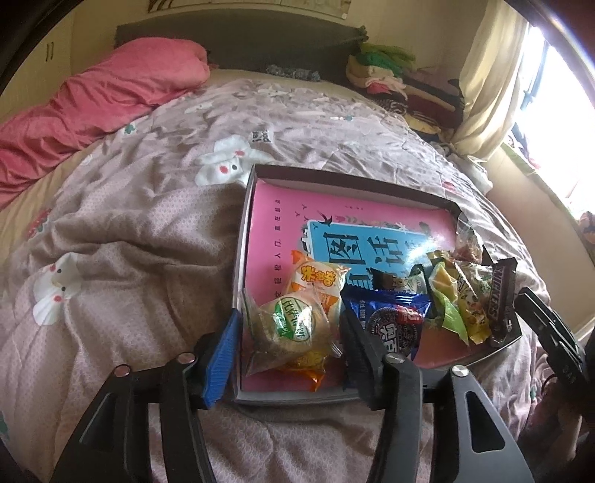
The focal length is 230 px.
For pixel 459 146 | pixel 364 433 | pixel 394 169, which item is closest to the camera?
pixel 364 433

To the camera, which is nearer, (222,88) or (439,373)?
(439,373)

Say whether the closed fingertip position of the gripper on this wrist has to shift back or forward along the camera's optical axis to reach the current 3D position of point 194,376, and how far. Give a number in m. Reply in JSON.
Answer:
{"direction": "back", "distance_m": 0.064}

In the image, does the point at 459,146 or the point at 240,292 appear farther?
the point at 459,146

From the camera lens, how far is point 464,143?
1.146 metres

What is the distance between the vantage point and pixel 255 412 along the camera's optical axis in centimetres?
11.3

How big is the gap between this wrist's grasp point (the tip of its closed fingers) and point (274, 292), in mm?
49

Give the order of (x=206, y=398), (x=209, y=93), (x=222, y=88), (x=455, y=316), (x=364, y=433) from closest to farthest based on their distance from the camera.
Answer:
(x=206, y=398), (x=364, y=433), (x=455, y=316), (x=209, y=93), (x=222, y=88)

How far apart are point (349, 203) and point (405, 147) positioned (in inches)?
17.22

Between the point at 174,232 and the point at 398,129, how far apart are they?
0.845 metres

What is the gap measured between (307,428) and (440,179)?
538 millimetres

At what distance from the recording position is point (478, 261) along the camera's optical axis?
0.206 m

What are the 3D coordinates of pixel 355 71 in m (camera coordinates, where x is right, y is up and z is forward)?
(0.483, 1.409, 1.297)

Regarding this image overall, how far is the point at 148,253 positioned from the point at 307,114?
21.09 inches

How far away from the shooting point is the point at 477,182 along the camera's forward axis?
101.3cm

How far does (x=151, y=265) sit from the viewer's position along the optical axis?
0.541 ft

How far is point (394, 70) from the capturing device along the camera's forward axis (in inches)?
45.18

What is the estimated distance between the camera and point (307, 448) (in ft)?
0.345

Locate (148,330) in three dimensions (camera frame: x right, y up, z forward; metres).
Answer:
(-0.105, -0.055, 0.136)

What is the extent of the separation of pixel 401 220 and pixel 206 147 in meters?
0.286

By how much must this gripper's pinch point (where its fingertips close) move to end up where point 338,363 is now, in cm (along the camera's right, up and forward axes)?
(3.0, -3.5, 0.3)

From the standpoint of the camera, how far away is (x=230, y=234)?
0.189 metres

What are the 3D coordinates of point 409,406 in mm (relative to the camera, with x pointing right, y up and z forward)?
(33, -44, 49)

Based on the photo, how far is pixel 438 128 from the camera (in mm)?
1291

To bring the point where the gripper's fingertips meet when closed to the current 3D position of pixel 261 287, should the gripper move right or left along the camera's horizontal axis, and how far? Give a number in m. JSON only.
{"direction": "left", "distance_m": 0.024}

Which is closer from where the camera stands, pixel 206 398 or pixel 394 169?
pixel 206 398

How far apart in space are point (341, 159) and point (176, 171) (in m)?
0.265
